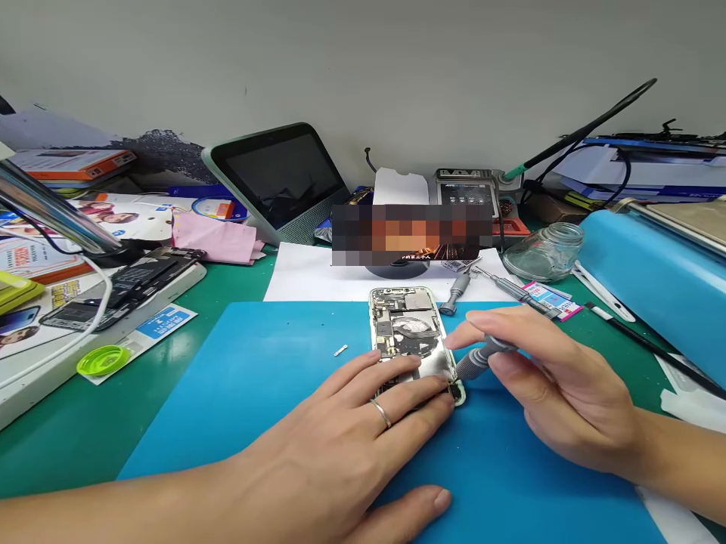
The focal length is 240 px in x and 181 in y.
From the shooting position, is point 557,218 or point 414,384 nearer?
point 414,384

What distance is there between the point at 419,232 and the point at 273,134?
0.23 m

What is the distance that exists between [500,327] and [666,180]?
0.45 metres

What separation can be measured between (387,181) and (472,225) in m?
0.16

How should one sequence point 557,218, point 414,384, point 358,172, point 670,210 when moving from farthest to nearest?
1. point 358,172
2. point 557,218
3. point 670,210
4. point 414,384

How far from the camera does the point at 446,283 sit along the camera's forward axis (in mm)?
287

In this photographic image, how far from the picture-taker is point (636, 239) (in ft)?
0.74

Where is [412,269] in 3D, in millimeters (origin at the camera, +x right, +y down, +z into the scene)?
(66, -5, 307)

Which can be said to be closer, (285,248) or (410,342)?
(410,342)

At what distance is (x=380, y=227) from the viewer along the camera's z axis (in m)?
0.28

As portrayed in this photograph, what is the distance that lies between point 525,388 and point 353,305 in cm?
17.6

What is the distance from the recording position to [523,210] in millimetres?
448

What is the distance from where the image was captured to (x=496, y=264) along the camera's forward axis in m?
0.31

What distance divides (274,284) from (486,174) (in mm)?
324

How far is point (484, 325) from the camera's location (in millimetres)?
112

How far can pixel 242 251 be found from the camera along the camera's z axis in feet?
1.03

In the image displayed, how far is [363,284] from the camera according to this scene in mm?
291

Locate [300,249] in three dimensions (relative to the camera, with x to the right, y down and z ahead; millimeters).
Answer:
(-78, -39, 313)

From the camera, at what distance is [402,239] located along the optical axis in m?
0.28

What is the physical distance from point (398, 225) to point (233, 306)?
218 mm

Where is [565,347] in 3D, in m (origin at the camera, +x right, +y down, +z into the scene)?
(0.093, 0.046, 0.103)

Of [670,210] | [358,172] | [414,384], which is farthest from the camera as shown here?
[358,172]

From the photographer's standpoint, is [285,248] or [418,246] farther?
[285,248]
